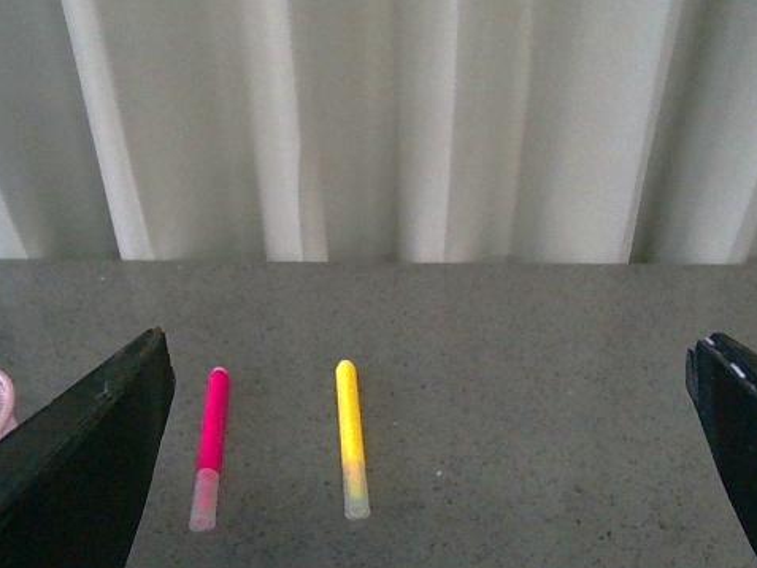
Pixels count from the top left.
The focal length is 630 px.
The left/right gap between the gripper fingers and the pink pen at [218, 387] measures 123mm to the left.
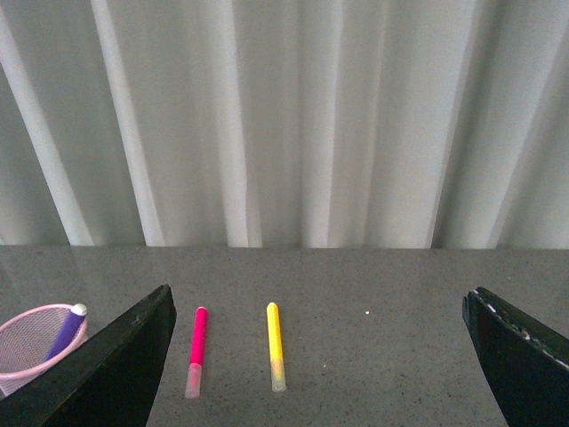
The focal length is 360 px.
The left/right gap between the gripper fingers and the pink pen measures 117mm to the left.
